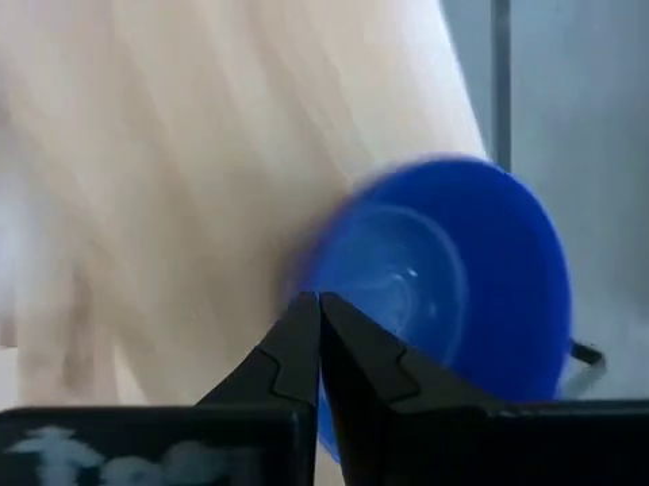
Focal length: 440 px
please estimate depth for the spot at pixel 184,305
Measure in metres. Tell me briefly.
From where the picture was taken, the spot at pixel 184,305 is about 0.167 metres away.
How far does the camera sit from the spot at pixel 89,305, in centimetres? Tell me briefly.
From where the picture was taken, the spot at pixel 89,305 is about 27.3 centimetres away.
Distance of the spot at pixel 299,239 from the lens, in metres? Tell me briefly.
The camera sees the spot at pixel 299,239 at a depth of 0.189 metres.
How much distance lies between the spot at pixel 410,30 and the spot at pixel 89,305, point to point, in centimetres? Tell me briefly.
From the spot at pixel 410,30 to the spot at pixel 89,305 it is 24.8 centimetres.
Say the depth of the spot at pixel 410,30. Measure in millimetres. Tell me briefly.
The spot at pixel 410,30 appears at a camera distance of 215 millimetres.
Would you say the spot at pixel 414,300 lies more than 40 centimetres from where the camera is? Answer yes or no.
No
